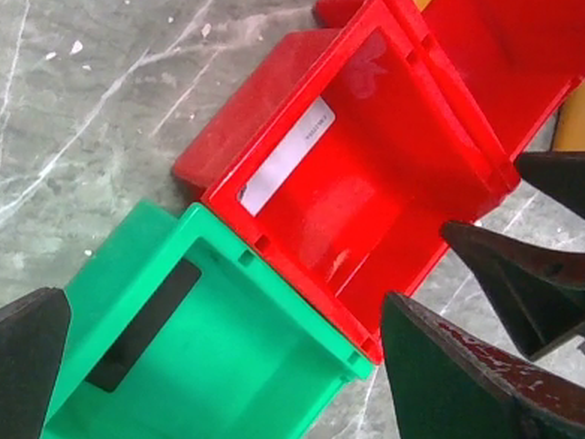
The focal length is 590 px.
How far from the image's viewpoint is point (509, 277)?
0.946 ft

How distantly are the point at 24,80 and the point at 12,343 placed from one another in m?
0.190

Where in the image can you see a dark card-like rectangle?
(142, 324)

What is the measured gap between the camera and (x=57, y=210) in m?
0.285

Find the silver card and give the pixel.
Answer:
[285, 155]

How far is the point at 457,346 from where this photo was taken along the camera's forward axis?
10.4 centimetres

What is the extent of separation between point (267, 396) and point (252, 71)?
198 mm

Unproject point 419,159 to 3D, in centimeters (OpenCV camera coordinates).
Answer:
(7.3, -3.4, 34.6)

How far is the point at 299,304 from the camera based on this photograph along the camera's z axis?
278mm

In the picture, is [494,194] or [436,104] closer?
[436,104]

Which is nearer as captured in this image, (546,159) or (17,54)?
(17,54)

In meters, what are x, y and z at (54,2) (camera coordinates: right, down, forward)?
(-0.110, -0.100, 0.262)

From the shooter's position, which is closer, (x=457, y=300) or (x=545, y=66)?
(x=545, y=66)

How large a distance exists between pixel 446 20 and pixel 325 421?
28.2cm

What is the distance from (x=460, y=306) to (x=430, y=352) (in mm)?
364

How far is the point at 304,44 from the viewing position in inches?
11.67

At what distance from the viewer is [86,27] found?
27.2 centimetres

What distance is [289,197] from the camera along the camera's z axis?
1.158 ft

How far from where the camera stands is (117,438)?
281 millimetres
